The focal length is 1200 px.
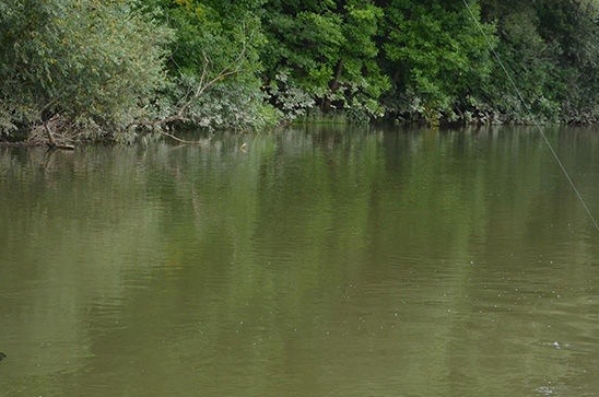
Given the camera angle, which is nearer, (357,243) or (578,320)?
(578,320)

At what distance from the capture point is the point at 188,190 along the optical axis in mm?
18402

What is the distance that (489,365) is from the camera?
8.63 meters

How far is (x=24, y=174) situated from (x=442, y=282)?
9.35 m

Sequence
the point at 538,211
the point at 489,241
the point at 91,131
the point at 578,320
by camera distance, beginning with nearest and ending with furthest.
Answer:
the point at 578,320 < the point at 489,241 < the point at 538,211 < the point at 91,131

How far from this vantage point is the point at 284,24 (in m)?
39.8

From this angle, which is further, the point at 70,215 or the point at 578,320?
the point at 70,215

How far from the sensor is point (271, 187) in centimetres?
1949

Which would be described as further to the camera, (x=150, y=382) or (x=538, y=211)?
(x=538, y=211)

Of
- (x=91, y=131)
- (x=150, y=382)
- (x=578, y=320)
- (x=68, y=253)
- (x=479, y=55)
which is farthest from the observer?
(x=479, y=55)

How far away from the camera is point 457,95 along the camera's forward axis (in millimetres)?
46728

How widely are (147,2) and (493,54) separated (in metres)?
18.2

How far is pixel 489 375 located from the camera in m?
8.36

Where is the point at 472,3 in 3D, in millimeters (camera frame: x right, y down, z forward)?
(6417, -7237, 44850)

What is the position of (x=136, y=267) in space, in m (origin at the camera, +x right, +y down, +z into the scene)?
(-1.61, 0.68, 11.73)

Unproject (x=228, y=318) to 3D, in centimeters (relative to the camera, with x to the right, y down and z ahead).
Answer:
(-57, 97, 970)

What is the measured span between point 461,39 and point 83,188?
29.1 metres

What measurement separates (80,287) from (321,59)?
31906mm

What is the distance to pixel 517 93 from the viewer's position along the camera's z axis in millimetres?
47422

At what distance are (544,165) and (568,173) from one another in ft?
6.58

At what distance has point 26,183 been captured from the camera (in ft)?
58.5

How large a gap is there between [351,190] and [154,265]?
26.2ft

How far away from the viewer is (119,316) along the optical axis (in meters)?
9.56
